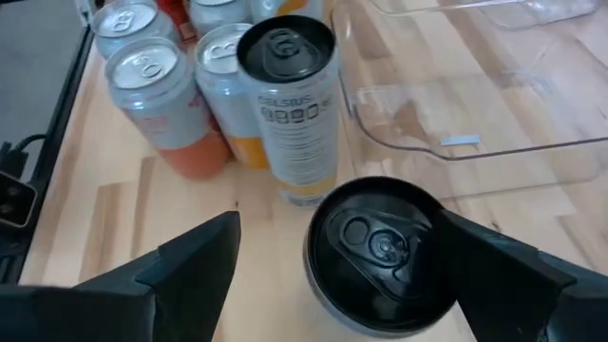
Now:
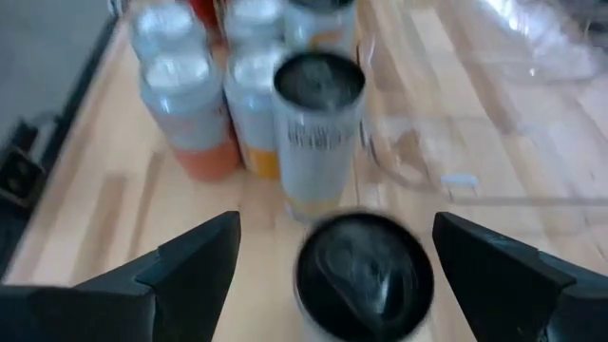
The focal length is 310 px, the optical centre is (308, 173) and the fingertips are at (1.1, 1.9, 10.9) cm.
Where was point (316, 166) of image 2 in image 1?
[299, 142]
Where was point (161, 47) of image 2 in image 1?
[125, 46]
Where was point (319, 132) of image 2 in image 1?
[293, 103]
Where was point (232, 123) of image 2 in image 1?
[212, 114]
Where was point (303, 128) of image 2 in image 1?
[274, 102]
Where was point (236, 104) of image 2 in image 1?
[210, 93]
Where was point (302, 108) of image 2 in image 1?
[270, 81]
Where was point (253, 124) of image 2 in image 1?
[231, 111]
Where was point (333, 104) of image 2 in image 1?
[304, 71]
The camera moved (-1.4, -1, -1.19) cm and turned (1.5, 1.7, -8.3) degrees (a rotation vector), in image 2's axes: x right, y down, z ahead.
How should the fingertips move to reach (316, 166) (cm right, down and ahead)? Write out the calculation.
Same point in image 1: (299, 142)
Lens distortion: small
Corrected for the turn = (299, 142) rotated by (-1.5, -1.7, 8.3) degrees = (294, 148)
Disparity in x = 294 − 316 = -22 px
Pixels from centre = 294 − 308 = -14 px
Depth = (focal length × move right − pixels from centre × move ahead) / disparity = (310 × (-1.4) − (-14) × (-1.19)) / (-22) = (-434 − 16.66) / (-22) = -450.66 / (-22) = 20.5 cm
Right of the camera = (x − centre x) × depth / focal length = (316 − 308) × 20.5 / 310 = 0.5 cm
Down from the camera = (y − centre y) × depth / focal length = (166 − 173) × 20.5 / 310 = -0.5 cm
From the fingertips = (right, down, depth) − fingertips = (0.5, -0.5, 20.5) − (1.1, 1.9, 10.9) = (-0.6, -2.4, 9.6) cm
Is that point where the fingertips would close? no
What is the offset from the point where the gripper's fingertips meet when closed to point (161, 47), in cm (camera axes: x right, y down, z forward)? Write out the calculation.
Same point in image 1: (125, 46)
Lens distortion: small
Corrected for the turn = (125, 46) rotated by (-1.5, -1.7, 8.3) degrees = (135, 28)
Disparity in x = 135 − 161 = -26 px
Pixels from centre = 135 − 308 = -173 px
Depth = (focal length × move right − pixels from centre × move ahead) / disparity = (310 × (-1.4) − (-173) × (-1.19)) / (-26) = (-434 − 205.87) / (-26) = -639.87 / (-26) = 24.6 cm
Right of the camera ≈ -11.8 cm
Down from the camera ≈ -10.1 cm
From the fingertips = (right, down, depth) − fingertips = (-11.8, -10.1, 24.6) − (1.1, 1.9, 10.9) = (-12.9, -12.0, 13.7) cm
Is that point where the fingertips would close? no
